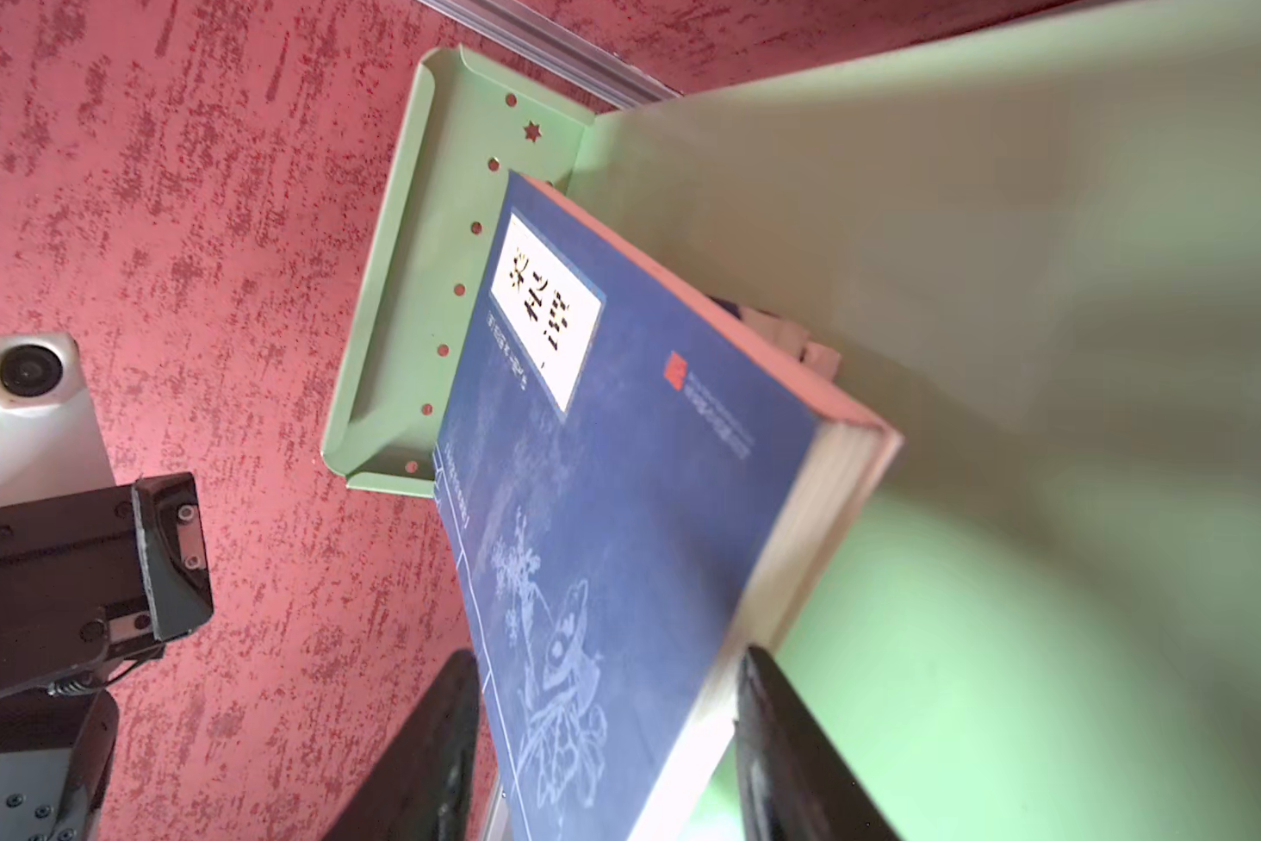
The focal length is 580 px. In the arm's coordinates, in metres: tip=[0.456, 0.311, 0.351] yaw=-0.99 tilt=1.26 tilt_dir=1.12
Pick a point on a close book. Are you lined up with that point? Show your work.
Close book: pixel (655, 471)
Where the gripper would land if it went straight down: (668, 691)
Offset right in the picture ~ 0.003 m
Offset up in the picture ~ 0.036 m
Picture right, in the arm's axes = (cos(yaw), sin(yaw)) = (cos(-0.99), sin(-0.99)) = (0.549, -0.836)
Picture up, in the arm's axes = (-sin(yaw), cos(yaw)) = (0.836, 0.549)
Move = offset right * picture right + offset up * picture up = 0.003 * (0.549, -0.836) + 0.036 * (0.836, 0.549) = (0.032, 0.017) m
Target = tip + move = (0.456, 0.311) + (0.032, 0.017) = (0.488, 0.328) m
Distance to move = sqrt(0.032**2 + 0.017**2) = 0.036 m
Lined up (within 0.02 m)? 0.036 >= 0.02, so no
